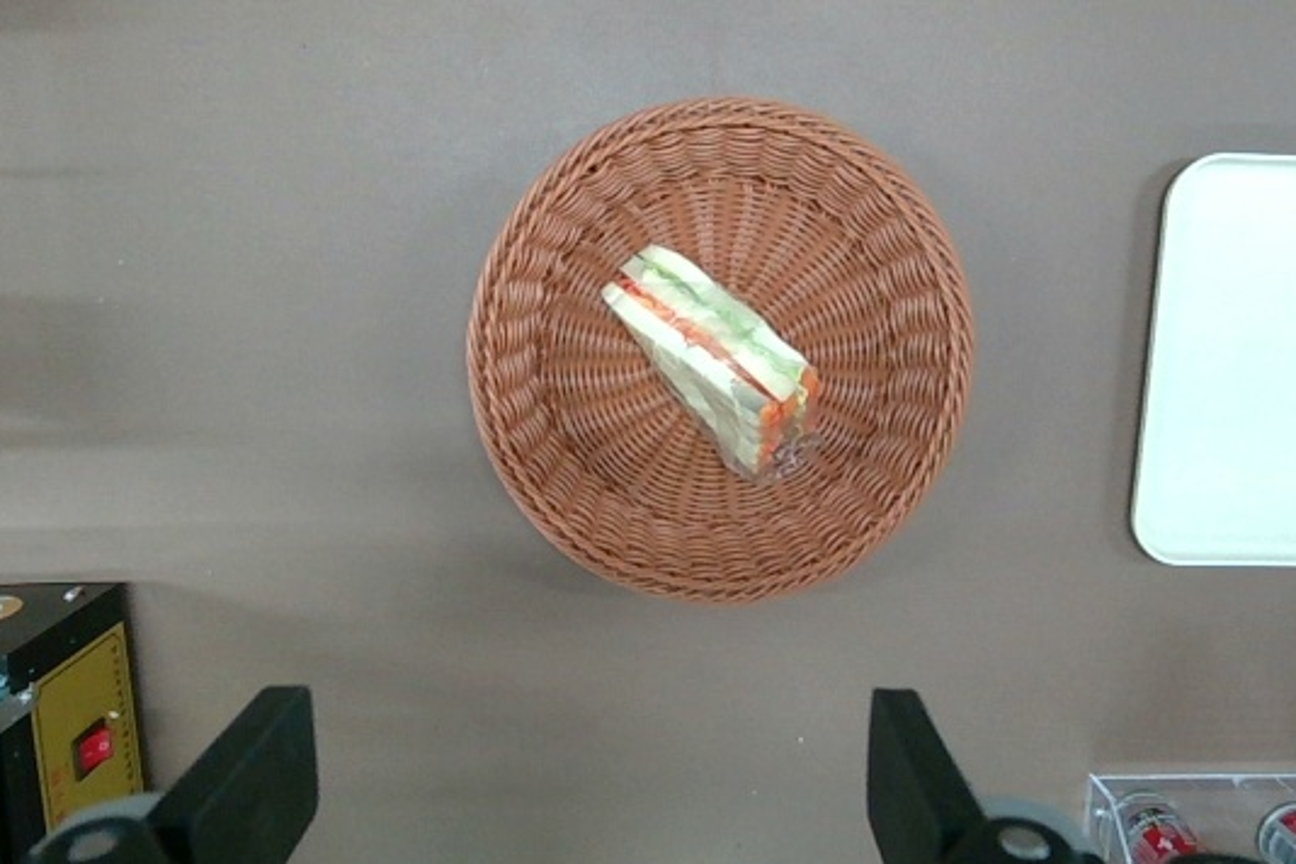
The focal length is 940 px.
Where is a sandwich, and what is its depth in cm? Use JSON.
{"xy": [717, 355], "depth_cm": 50.1}
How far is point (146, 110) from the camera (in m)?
0.566
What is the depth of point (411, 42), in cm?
56.4
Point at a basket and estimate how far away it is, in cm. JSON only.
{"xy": [549, 416], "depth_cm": 58.7}
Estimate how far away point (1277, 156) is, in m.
0.586
